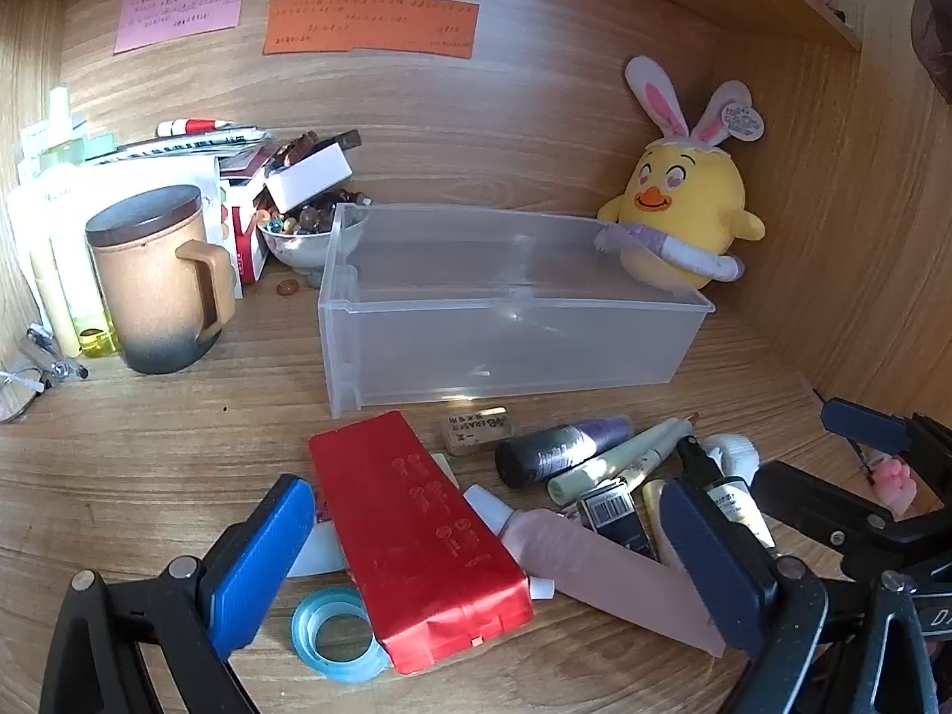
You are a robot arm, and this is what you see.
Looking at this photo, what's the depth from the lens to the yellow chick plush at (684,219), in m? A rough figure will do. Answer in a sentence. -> Along the camera's viewing axis, the yellow chick plush at (684,219) is 0.37 m out.
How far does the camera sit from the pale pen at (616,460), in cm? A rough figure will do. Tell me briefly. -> The pale pen at (616,460) sits 22 cm from the camera.
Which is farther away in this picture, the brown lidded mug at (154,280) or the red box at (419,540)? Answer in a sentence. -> Of the pair the brown lidded mug at (154,280) and the red box at (419,540), the one farther out is the brown lidded mug.
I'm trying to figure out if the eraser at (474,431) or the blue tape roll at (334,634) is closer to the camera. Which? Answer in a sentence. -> The nearer to the camera, of the eraser at (474,431) and the blue tape roll at (334,634), is the blue tape roll.
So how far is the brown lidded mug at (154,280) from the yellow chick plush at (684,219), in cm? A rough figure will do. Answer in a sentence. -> The real-world distance between the brown lidded mug at (154,280) and the yellow chick plush at (684,219) is approximately 45 cm.
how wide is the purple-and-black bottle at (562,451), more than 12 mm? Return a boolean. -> true
